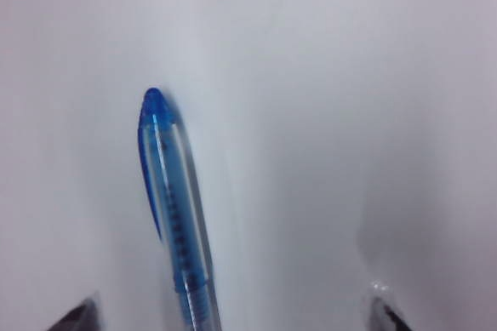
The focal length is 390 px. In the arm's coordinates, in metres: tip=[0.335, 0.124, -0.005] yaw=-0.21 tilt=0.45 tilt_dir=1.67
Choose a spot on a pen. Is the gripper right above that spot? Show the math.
Pen: pixel (164, 150)
Where the gripper would land: (257, 244)
Gap right in the image ≈ -0.030 m
Gap up in the image ≈ 0.034 m
Image right, in the arm's axes = (cos(yaw), sin(yaw)) = (cos(-0.21), sin(-0.21)) = (0.978, -0.208)
Image up, in the arm's axes = (-sin(yaw), cos(yaw)) = (0.208, 0.978)
Move = gap right × image right + gap up × image up = -0.030 × (0.978, -0.208) + 0.034 × (0.208, 0.978) = (-0.022, 0.039) m
New position = tip + move = (0.335, 0.124) + (-0.022, 0.039) = (0.313, 0.163) m
Length of the move = √((-0.022)² + 0.039²) = 0.045 m
Lined up (within 0.02 m)? 0.045 ≥ 0.02, so no
